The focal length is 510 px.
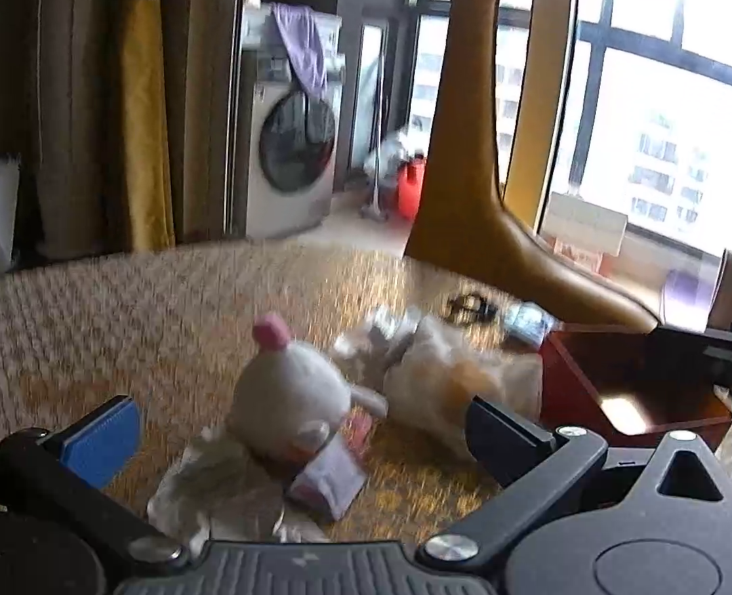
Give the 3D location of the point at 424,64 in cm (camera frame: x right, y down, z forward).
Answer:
(36.5, -132.6, 269.1)

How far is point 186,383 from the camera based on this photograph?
0.46m

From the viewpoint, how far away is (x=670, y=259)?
223.4 cm

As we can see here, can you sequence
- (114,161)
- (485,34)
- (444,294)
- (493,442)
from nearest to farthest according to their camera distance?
(493,442), (444,294), (485,34), (114,161)

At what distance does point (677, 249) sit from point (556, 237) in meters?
0.68

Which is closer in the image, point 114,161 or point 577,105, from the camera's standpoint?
point 114,161

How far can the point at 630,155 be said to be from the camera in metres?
2.27

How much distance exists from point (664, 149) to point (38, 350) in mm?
2638

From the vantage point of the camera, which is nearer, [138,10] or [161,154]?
[138,10]

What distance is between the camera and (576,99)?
2316mm

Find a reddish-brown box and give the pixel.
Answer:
[641, 387]

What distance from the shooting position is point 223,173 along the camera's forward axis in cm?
166.6

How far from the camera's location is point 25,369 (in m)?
0.42

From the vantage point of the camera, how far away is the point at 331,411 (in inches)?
14.69

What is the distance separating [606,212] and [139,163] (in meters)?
1.99

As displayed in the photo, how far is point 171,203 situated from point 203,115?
0.34 m

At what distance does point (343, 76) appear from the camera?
2.15m

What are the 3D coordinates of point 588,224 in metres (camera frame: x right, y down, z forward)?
(1.060, -0.330, 2.221)
